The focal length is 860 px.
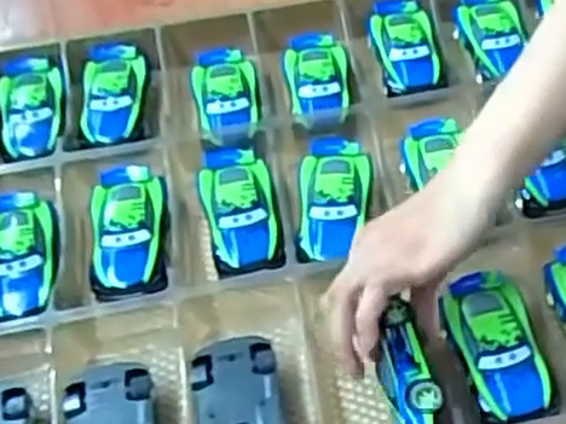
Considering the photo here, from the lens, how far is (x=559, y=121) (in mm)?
518

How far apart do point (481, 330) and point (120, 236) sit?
0.909ft

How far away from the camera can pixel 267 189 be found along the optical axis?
671 mm

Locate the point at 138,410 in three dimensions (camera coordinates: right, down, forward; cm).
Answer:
(-8.9, 12.5, 56.0)

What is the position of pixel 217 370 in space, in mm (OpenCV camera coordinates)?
(-41, 103, 572)

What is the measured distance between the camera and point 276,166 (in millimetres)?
690

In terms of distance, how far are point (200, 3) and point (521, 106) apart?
19.42 inches

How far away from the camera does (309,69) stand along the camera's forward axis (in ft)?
2.514

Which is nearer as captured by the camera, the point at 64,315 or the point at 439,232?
the point at 439,232

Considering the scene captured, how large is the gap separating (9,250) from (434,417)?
347 millimetres

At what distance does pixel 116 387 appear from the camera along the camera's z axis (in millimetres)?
572

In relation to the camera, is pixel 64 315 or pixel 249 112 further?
pixel 249 112

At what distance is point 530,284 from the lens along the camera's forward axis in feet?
1.982

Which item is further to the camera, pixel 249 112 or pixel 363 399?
pixel 249 112

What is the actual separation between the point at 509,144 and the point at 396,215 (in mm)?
81

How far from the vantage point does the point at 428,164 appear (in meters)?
0.663

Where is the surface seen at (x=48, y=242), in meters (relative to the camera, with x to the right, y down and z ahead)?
(-0.172, 0.024, 0.683)

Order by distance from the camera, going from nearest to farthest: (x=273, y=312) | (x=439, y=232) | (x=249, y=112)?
(x=439, y=232), (x=273, y=312), (x=249, y=112)

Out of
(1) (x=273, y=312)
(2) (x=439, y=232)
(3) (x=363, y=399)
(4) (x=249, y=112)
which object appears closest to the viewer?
(2) (x=439, y=232)

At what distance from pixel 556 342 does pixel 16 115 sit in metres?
0.486

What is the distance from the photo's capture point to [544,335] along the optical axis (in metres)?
0.569

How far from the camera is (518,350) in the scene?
1.769ft
